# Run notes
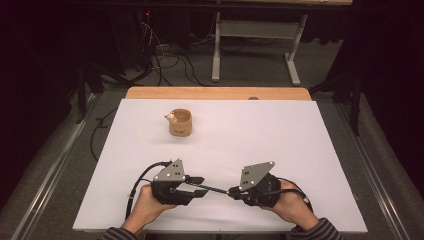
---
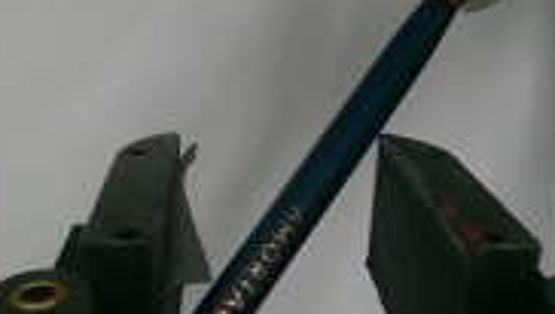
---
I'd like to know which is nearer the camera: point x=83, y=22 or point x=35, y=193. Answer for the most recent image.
point x=35, y=193
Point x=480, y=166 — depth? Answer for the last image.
24.2cm
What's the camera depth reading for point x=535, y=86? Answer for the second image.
27.5cm
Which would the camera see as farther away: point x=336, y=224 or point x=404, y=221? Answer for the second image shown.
point x=336, y=224
